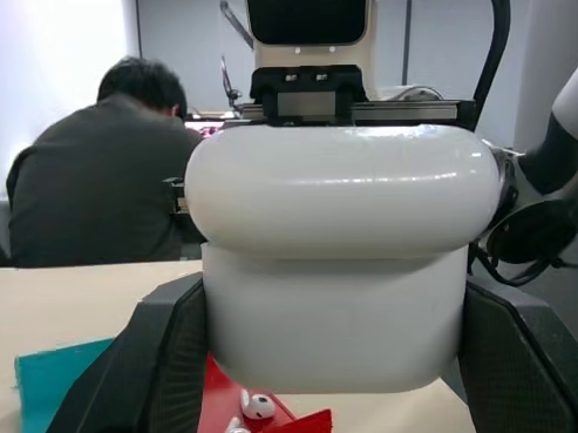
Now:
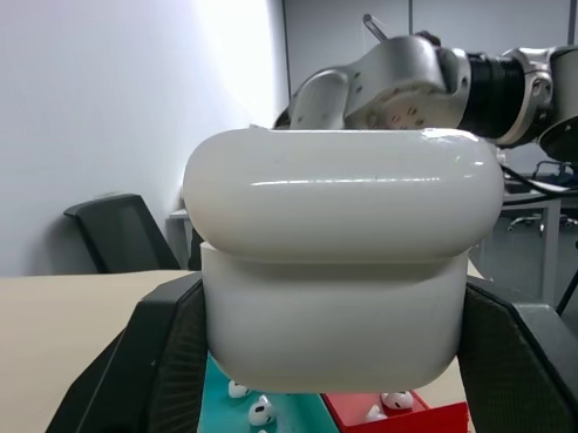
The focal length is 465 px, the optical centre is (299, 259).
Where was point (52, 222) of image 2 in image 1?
out of view
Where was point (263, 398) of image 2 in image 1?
hidden
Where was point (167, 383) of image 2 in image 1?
on the gripper
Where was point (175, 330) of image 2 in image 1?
on the gripper
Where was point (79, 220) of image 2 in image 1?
out of view
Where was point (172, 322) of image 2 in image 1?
on the gripper
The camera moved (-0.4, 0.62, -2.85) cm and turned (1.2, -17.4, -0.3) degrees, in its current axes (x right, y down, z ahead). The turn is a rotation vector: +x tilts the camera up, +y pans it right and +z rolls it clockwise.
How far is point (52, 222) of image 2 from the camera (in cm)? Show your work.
In image 1: out of view, so can't triangulate
Depth: about 97.9 cm
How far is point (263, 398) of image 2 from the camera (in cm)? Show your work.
In image 1: hidden, so can't triangulate
Depth: about 35.2 cm
